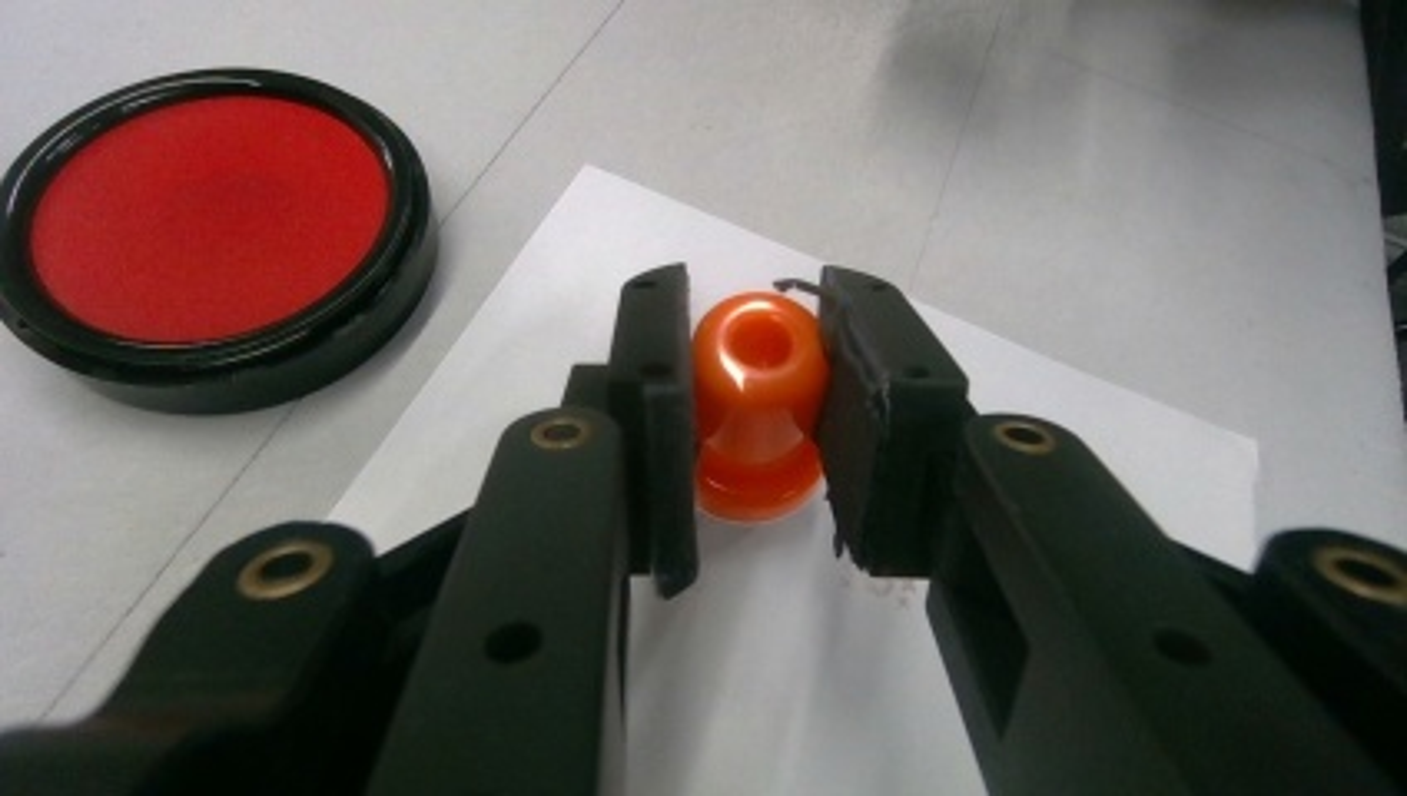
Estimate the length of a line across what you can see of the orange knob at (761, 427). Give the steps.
True size ≈ 3.2 cm
Endpoints: (761, 293), (761, 519)
Apparent size = 519 - 293 = 226 px
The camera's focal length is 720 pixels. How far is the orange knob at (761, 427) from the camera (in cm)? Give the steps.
Distance from the camera = focal length × true size / apparent size = 720 × 3.2 / 226 = 10.2 cm
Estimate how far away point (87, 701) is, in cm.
9.7
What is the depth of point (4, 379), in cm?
11.7
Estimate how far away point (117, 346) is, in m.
0.108
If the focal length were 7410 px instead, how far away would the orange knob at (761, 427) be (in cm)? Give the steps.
Distance from the camera = focal length × true size / apparent size = 7410 × 3.2 / 226 = 104.9 cm
